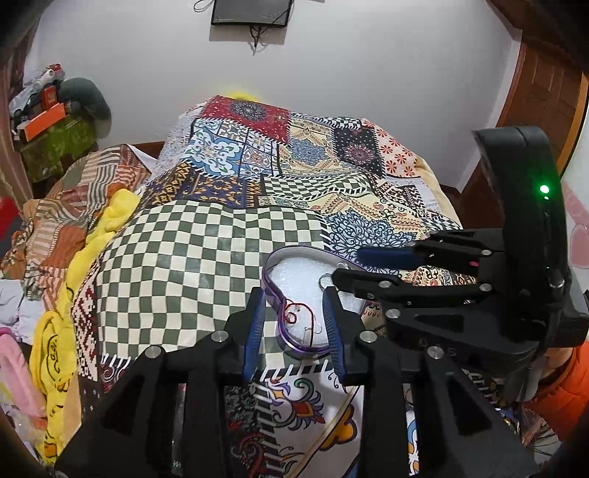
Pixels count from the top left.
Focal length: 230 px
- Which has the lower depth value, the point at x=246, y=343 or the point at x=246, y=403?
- The point at x=246, y=343.
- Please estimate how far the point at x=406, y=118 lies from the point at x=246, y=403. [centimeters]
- 173.3 centimeters.
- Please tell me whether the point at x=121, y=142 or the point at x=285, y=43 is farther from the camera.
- The point at x=121, y=142.
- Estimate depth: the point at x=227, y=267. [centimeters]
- 21.3 centimeters.
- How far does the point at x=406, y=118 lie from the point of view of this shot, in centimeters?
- 131.0 centimeters.
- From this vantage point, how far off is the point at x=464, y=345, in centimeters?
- 6.2 centimeters.
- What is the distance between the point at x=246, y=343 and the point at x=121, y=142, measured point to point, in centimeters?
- 169.9 centimeters.
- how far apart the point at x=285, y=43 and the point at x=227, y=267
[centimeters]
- 128.7 centimeters.
